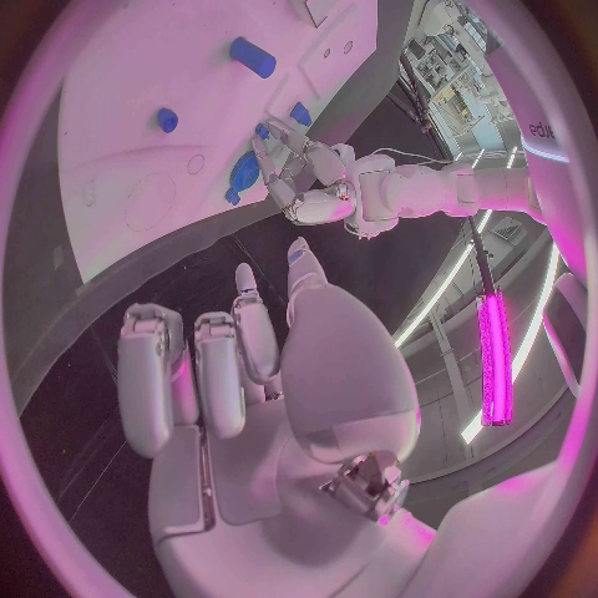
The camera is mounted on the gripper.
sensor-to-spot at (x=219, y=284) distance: 74.8 cm
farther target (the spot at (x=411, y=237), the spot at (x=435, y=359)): the spot at (x=435, y=359)
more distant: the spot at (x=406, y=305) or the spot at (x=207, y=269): the spot at (x=406, y=305)
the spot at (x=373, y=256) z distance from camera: 91.3 cm
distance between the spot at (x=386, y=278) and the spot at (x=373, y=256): 15.4 cm
